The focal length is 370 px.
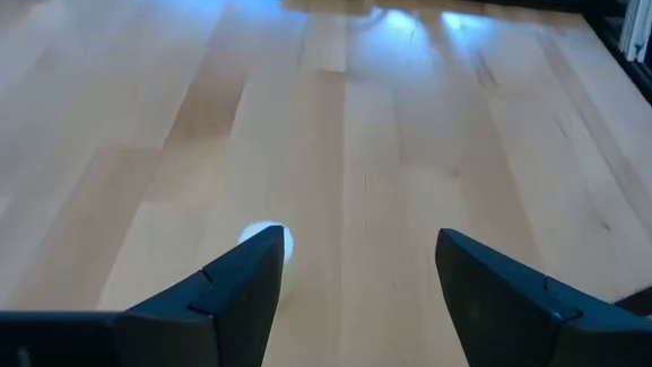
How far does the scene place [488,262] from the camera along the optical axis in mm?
80

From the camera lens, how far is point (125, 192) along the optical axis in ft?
0.843

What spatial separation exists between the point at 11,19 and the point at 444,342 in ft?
1.605

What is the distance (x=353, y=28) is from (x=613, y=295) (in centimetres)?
34.7

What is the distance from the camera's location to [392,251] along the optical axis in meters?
0.249

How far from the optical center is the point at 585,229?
0.274 meters

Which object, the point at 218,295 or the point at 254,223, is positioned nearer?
the point at 218,295

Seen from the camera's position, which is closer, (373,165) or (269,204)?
(269,204)

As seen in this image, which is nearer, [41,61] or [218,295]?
[218,295]

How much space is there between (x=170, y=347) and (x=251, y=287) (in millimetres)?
30

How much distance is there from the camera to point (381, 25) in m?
0.429

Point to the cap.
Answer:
(288, 244)

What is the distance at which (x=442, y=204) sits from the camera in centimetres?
27.7

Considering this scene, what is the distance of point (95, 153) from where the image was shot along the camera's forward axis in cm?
27.5

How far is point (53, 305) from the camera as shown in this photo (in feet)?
0.680

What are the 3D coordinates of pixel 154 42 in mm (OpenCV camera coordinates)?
(-173, -142, 366)

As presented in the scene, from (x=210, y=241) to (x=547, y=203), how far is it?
0.840ft

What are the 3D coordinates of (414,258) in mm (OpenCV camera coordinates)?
(60, 50, 247)
